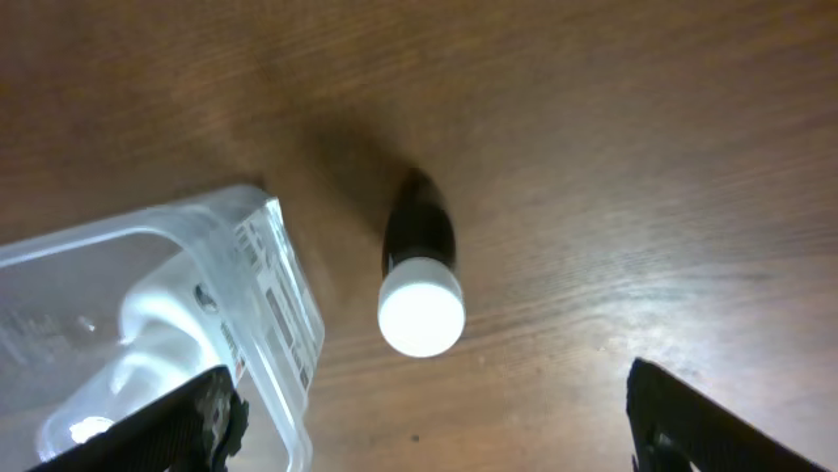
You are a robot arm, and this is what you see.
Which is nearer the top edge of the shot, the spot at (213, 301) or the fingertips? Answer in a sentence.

The spot at (213, 301) is closer to the top edge than the fingertips.

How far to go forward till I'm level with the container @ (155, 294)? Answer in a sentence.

The container @ (155, 294) lies ahead of the gripper tips, along the gripper axis, by 2.5 in.

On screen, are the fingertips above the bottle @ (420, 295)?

Nope.

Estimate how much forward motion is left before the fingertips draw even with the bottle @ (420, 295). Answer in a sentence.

Ignoring sideways offset, the bottle @ (420, 295) is ahead of the fingertips along the tool axis by 1.9 in.

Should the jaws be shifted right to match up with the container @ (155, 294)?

nope

